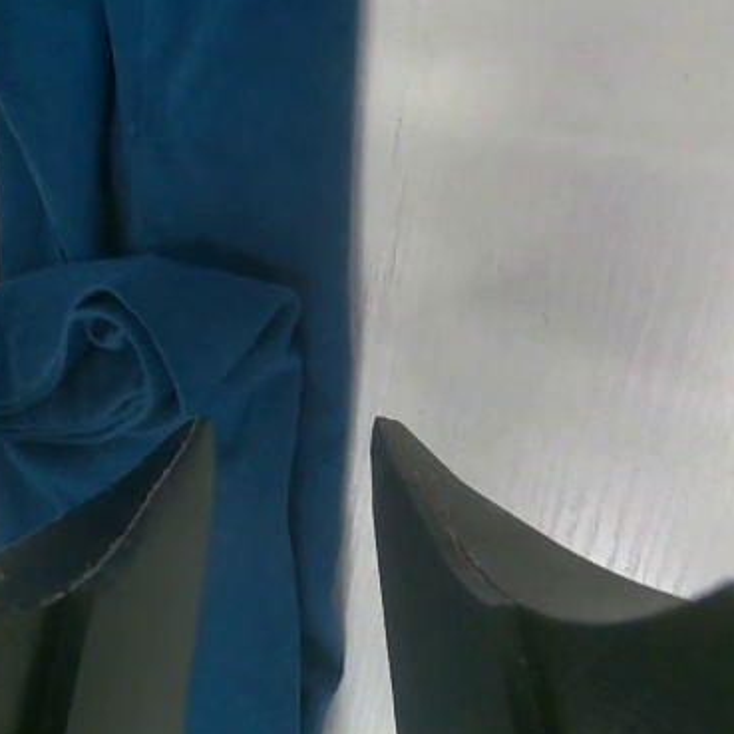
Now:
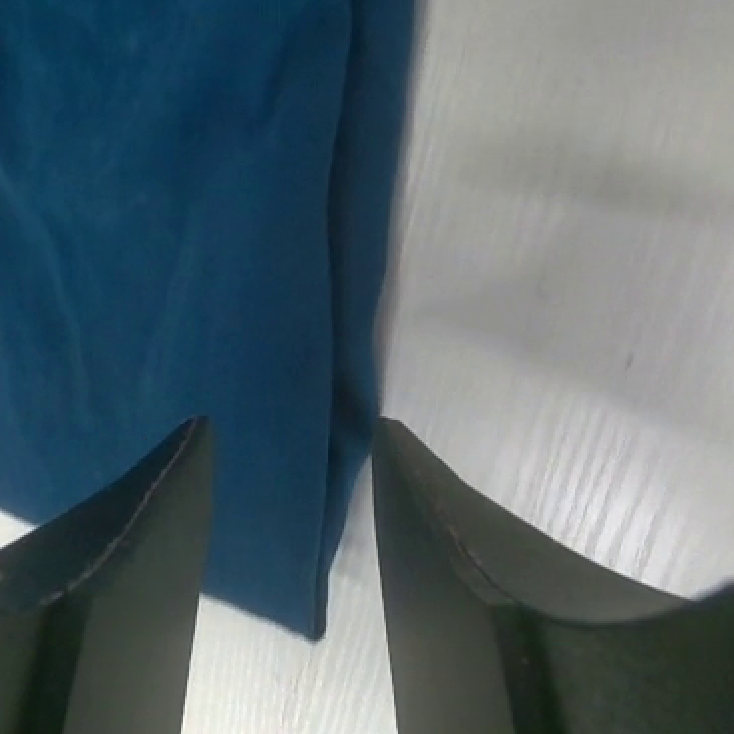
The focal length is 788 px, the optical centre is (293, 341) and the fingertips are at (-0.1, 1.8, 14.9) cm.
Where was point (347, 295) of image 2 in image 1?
[308, 564]
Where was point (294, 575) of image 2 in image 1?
out of view
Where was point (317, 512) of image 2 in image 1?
out of view
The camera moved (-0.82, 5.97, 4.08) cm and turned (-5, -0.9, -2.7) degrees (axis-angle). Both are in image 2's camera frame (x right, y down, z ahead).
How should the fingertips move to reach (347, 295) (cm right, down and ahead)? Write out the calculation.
Same point in image 1: (308, 564)
Lens distortion: small
Corrected for the turn = (308, 564) rotated by (5, 0.9, 2.7) degrees = (311, 492)
Disparity in y = 492 - 295 = 197 px
Pixels from centre = 492 - 341 = 151 px
Depth = (focal length × move down - pixels from centre × move ahead) / disparity = (788 × 5.97 - 151 × 4.08) / 197 = (4704.36 - 616.08) / 197 = 4088.28 / 197 = 20.8 cm
Right of the camera = (x - centre x) × depth / focal length = (347 - 293) × 20.8 / 788 = 1.4 cm
Down from the camera = (y - centre y) × depth / focal length = (295 - 341) × 20.8 / 788 = -1.2 cm
From the fingertips = (right, down, depth) - fingertips = (1.4, -1.2, 20.8) - (-0.1, 1.8, 14.9) = (1.5, -3.0, 5.9) cm
Would the fingertips close on that exact spot? no
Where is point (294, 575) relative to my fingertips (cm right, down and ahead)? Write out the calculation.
Same point in image 1: out of view, so can't triangulate
Estimated depth ≈ 21.7 cm
Right of the camera = (x - centre x) × depth / focal length = (294 - 293) × 21.7 / 788 = 0.0 cm
Down from the camera = (y - centre y) × depth / focal length = (575 - 341) × 21.7 / 788 = 6.4 cm
From the fingertips = (right, down, depth) - fingertips = (0.0, 6.4, 21.7) - (-0.1, 1.8, 14.9) = (0.1, 4.6, 6.8) cm
Would the fingertips close on that exact spot? no
